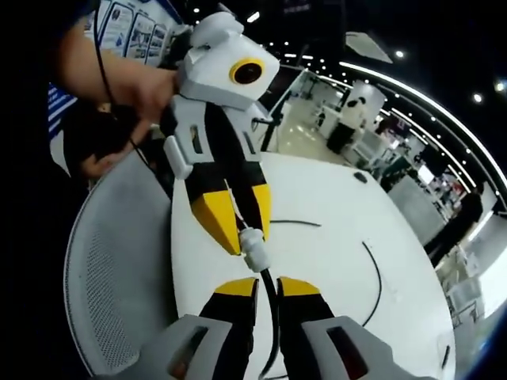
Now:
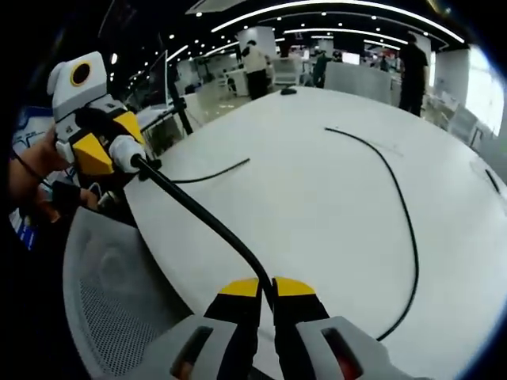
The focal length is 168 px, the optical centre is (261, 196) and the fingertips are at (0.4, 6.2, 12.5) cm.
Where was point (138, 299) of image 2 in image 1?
[140, 272]
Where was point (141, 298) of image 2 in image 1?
[143, 272]
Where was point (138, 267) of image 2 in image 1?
[153, 243]
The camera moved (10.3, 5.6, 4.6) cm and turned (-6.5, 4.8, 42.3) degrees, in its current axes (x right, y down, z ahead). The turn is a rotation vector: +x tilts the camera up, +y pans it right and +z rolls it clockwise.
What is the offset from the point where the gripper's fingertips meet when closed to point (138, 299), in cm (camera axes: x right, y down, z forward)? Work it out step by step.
Same point in image 1: (140, 272)
Lens distortion: too large to triangulate
Depth by eye ≈ 17.3 cm
Right of the camera ≈ -19.6 cm
Down from the camera ≈ 16.3 cm
Offset = (right, down, depth) - fingertips = (-19.6, 16.3, 17.3) - (0.4, 6.2, 12.5) = (-20.0, 10.1, 4.8) cm
Is that point where the fingertips would close? no
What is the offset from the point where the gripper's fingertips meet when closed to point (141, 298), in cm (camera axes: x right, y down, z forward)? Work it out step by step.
Same point in image 1: (143, 272)
Lens distortion: too large to triangulate
Depth by eye ≈ 18.0 cm
Right of the camera ≈ -19.3 cm
Down from the camera ≈ 16.3 cm
Offset = (right, down, depth) - fingertips = (-19.3, 16.3, 18.0) - (0.4, 6.2, 12.5) = (-19.7, 10.1, 5.5) cm
Is that point where the fingertips would close? no
